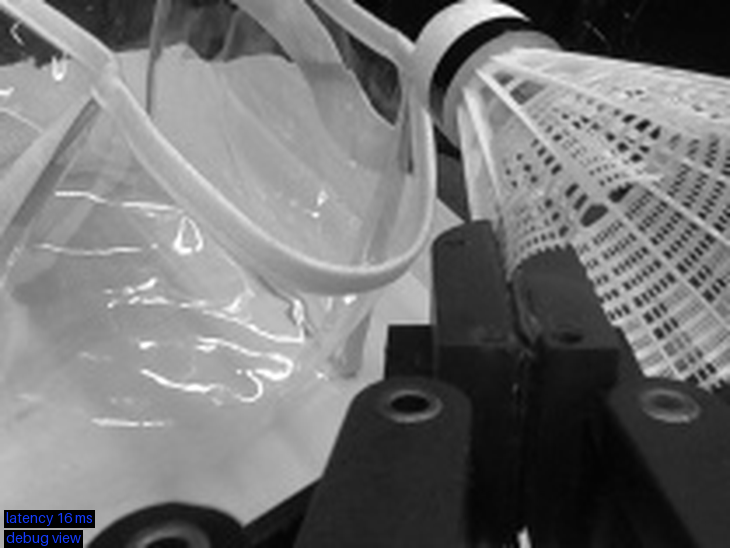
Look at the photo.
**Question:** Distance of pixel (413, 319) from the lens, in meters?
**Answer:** approx. 0.461 m

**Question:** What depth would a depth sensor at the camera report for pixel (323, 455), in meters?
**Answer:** approx. 0.380 m

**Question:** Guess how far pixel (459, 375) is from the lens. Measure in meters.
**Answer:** approx. 0.079 m

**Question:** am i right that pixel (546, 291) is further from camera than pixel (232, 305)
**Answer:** no

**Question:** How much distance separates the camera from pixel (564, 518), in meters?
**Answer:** approx. 0.081 m

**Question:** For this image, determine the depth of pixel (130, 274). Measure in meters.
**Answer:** approx. 0.428 m

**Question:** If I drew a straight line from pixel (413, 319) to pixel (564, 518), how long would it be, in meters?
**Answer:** approx. 0.380 m

